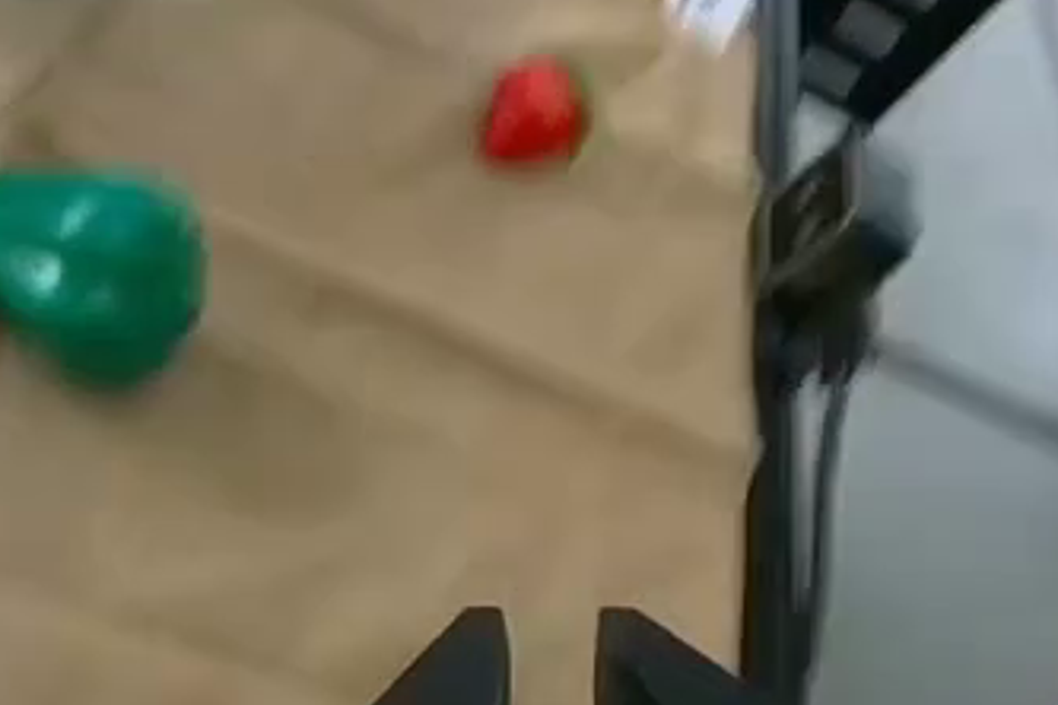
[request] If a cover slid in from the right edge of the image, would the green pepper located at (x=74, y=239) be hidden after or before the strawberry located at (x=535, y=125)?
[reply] After
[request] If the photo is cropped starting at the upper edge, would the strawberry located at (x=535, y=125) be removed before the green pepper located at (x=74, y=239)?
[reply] Yes
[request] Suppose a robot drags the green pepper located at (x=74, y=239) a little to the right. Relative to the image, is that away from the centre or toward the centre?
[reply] Toward the centre
